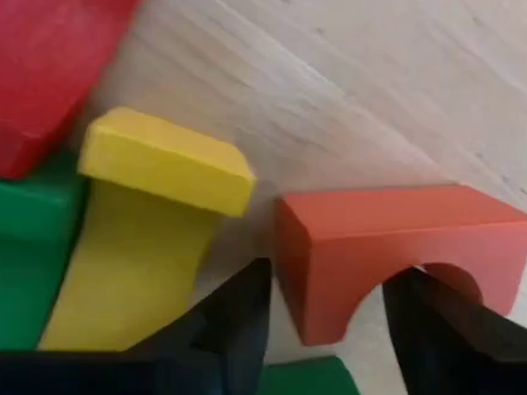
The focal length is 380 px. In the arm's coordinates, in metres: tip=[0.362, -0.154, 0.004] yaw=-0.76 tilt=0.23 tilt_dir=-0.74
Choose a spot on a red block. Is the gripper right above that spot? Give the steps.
Red block: pixel (14, 73)
Spot straight below the gripper: (326, 270)
Offset right in the picture: about -0.061 m
Offset up in the picture: about 0.054 m
Picture right, in the arm's axes = (cos(yaw), sin(yaw)) = (cos(-0.76), sin(-0.76)) = (0.725, -0.689)
Picture up, in the arm's axes = (-sin(yaw), cos(yaw)) = (0.689, 0.725)
Move = offset right * picture right + offset up * picture up = -0.061 * (0.725, -0.689) + 0.054 * (0.689, 0.725) = (-0.007, 0.081) m
Goal = tip + move = (0.362, -0.154) + (-0.007, 0.081) = (0.355, -0.073) m
Length of the move = sqrt((-0.007)^2 + 0.081^2) = 0.081 m
Lined up (within 0.02 m)? 0.081 >= 0.02, so no
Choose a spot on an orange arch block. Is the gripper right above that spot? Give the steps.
Orange arch block: pixel (401, 257)
Spot straight below the gripper: (326, 270)
Offset right in the picture: about 0.010 m
Offset up in the picture: about 0.014 m
Picture right, in the arm's axes = (cos(yaw), sin(yaw)) = (cos(-0.76), sin(-0.76)) = (0.725, -0.689)
Picture up, in the arm's axes = (-sin(yaw), cos(yaw)) = (0.689, 0.725)
Move = offset right * picture right + offset up * picture up = 0.010 * (0.725, -0.689) + 0.014 * (0.689, 0.725) = (0.017, 0.003) m
Goal = tip + move = (0.362, -0.154) + (0.017, 0.003) = (0.379, -0.151) m
Length of the move = sqrt(0.017^2 + 0.003^2) = 0.017 m
Lined up (within 0.02 m)? 0.017 < 0.02, so yes
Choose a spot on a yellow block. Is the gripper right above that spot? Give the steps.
Yellow block: pixel (144, 239)
Spot straight below the gripper: (326, 270)
Offset right in the picture: about -0.045 m
Offset up in the picture: about 0.022 m
Picture right, in the arm's axes = (cos(yaw), sin(yaw)) = (cos(-0.76), sin(-0.76)) = (0.725, -0.689)
Picture up, in the arm's axes = (-sin(yaw), cos(yaw)) = (0.689, 0.725)
Move = offset right * picture right + offset up * picture up = -0.045 * (0.725, -0.689) + 0.022 * (0.689, 0.725) = (-0.017, 0.047) m
Goal = tip + move = (0.362, -0.154) + (-0.017, 0.047) = (0.345, -0.107) m
Length of the move = sqrt((-0.017)^2 + 0.047^2) = 0.050 m
Lined up (within 0.02 m)? 0.050 >= 0.02, so no
